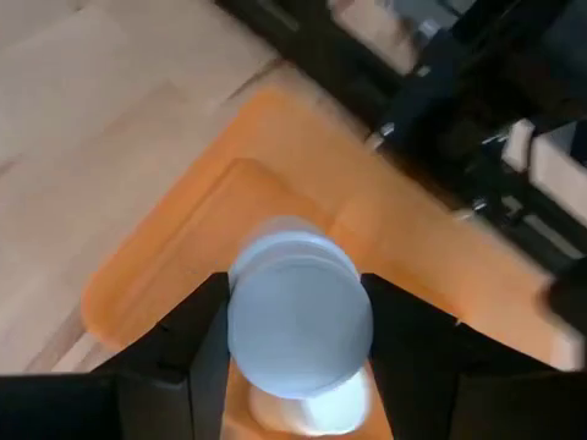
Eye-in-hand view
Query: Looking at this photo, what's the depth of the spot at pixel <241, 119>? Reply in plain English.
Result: Approximately 308 mm.
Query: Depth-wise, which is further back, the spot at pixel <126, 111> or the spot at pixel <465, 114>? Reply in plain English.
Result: The spot at pixel <465, 114> is more distant.
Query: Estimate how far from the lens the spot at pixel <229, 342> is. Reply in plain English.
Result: About 89 mm.
